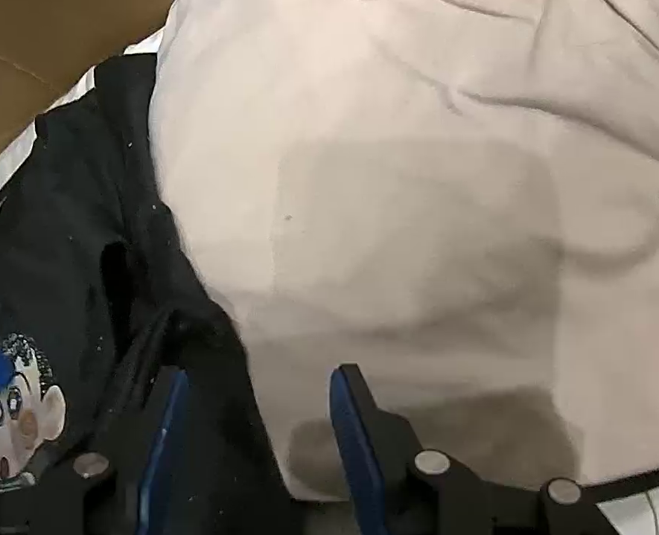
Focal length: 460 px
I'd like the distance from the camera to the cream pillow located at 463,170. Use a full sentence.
From the lens, the cream pillow located at 463,170 is about 14.7 centimeters away.

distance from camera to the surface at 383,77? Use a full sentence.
The range from the camera to the surface at 383,77 is 16.7 centimeters.

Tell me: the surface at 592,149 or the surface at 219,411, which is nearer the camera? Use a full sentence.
Of the surface at 592,149 and the surface at 219,411, the one in front from the camera's view is the surface at 592,149.

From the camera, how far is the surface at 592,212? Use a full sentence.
The surface at 592,212 lies at roughly 12.6 centimeters from the camera.

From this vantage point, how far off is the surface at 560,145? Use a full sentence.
Along the camera's viewing axis, the surface at 560,145 is 13.5 centimeters out.

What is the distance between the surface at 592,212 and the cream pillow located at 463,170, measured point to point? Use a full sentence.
A string stretched from the surface at 592,212 to the cream pillow located at 463,170 would measure 4.6 centimeters.

